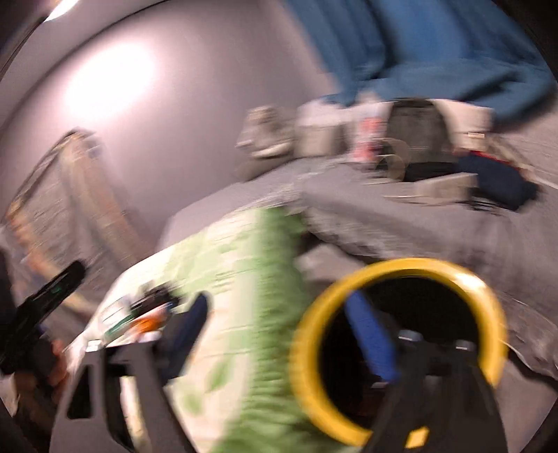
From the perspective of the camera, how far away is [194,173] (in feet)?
6.207

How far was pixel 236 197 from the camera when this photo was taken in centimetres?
149.2

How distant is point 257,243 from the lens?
0.495 metres

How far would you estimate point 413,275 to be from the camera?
0.286 metres

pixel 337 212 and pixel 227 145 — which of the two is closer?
pixel 337 212

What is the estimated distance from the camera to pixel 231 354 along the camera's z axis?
24.4 centimetres

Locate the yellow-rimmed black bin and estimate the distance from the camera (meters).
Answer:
[398,272], 0.297 meters

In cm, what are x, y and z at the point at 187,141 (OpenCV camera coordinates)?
(-87.7, -90.6, 176.4)

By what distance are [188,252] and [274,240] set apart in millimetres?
284

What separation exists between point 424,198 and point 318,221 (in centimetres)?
63.7

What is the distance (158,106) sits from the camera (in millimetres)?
1521

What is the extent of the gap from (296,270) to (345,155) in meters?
1.173

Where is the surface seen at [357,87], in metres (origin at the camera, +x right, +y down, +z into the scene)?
(0.568, -1.081, 1.192)

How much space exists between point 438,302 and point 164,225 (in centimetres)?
220.5

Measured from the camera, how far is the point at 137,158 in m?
1.612

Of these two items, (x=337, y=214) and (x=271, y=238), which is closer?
(x=271, y=238)

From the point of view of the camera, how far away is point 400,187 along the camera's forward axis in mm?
698

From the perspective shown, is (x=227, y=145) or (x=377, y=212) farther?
(x=227, y=145)
